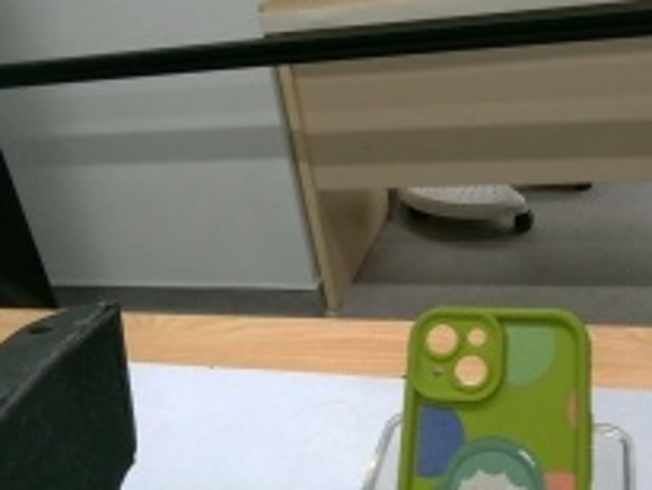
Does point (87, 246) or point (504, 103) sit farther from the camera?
point (87, 246)
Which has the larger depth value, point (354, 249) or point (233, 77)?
point (354, 249)
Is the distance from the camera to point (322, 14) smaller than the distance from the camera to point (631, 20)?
no
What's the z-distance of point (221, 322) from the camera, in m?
~0.58 m
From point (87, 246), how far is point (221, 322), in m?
~1.42 m
